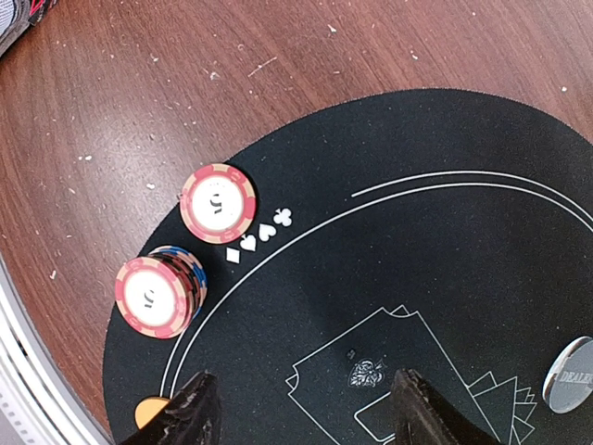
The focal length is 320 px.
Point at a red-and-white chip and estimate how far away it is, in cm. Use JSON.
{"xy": [217, 204], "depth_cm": 15.2}
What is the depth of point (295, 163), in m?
0.153
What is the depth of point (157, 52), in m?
0.154
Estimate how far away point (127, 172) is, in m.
0.159
